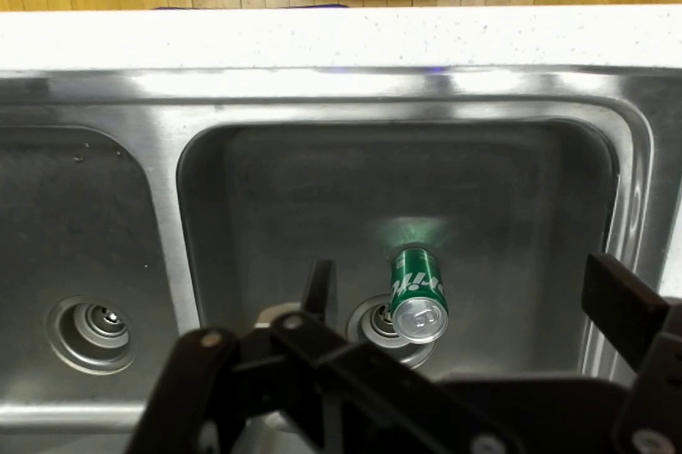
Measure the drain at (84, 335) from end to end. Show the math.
Physical size ≈ 9.7 cm
Edges: (48, 335), (130, 335)
Size in pixels = 130 - 48 = 82 px
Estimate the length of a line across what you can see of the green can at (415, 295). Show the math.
Physical size ≈ 5.1 cm
Edges: (390, 300), (443, 291)
Size in pixels = sqrt((443 - 390)^2 + (300 - 291)^2) = 54 px
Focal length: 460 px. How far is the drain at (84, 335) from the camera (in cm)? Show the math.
Distance from the camera = focal length * physical size / size in pixels = 460 * 9.7 / 82 = 54.4 cm
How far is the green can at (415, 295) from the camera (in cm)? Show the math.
Distance from the camera = focal length * physical size / size in pixels = 460 * 5.1 / 54 = 43.4 cm
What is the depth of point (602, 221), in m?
0.377
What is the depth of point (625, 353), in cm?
13.3
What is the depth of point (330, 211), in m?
0.500
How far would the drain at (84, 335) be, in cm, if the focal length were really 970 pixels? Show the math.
Distance from the camera = focal length * physical size / size in pixels = 970 * 9.7 / 82 = 114.7 cm
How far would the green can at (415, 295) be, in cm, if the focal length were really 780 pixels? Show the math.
Distance from the camera = focal length * physical size / size in pixels = 780 * 5.1 / 54 = 73.7 cm
